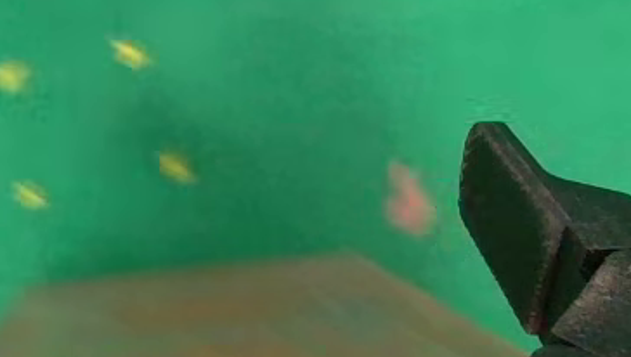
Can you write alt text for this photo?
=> A dark gripper finger reaches in from the right over a blurry scene with a brownish flat surface and several small coloured marks.
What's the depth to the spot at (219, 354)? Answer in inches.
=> The depth is 15.9 inches.
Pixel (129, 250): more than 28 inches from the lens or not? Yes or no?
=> no
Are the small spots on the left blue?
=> No, the small spots on the left are yellow.
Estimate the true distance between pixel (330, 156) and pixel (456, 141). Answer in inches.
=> About 2.7 inches.
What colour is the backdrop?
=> The backdrop is green.
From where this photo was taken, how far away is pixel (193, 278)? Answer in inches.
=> It's about 16.2 inches away.
